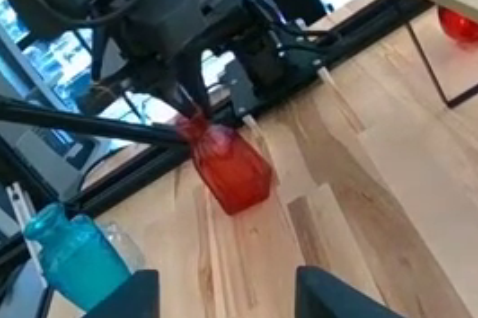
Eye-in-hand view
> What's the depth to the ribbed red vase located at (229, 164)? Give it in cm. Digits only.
58.3
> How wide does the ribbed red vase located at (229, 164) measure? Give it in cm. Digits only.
6.0
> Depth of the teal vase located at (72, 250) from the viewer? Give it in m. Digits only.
0.543
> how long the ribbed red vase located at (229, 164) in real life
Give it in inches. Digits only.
4.4
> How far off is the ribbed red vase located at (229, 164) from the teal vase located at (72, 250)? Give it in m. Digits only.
0.175
